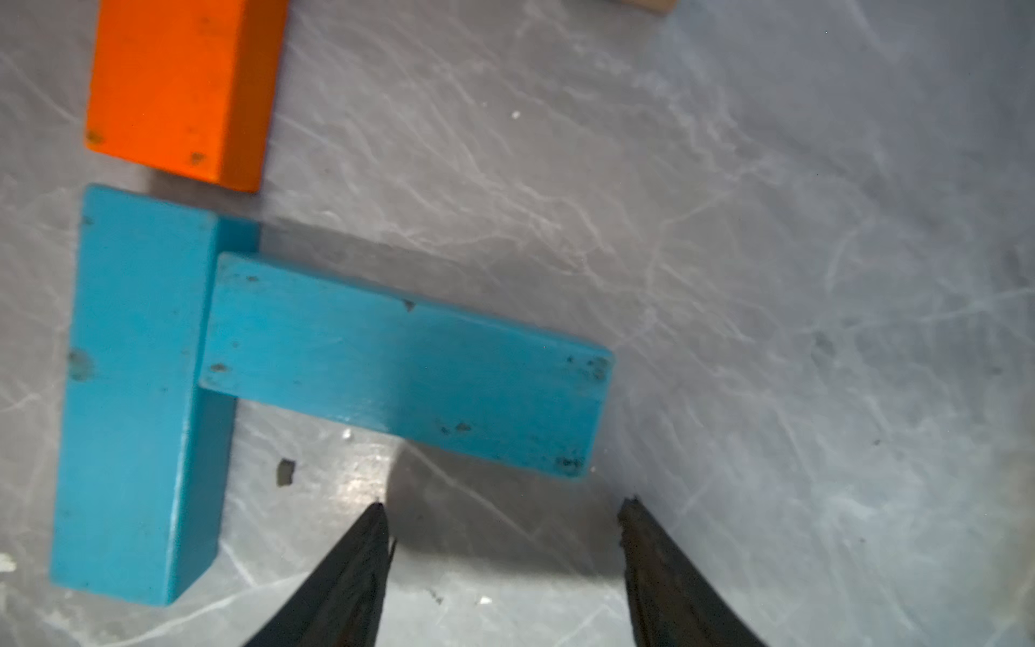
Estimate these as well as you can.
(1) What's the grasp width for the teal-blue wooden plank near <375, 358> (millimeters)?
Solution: 30
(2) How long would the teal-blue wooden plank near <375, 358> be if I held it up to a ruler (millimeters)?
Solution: 89
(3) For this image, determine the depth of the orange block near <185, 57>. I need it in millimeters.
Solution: 75
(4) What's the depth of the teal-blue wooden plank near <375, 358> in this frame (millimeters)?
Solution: 81
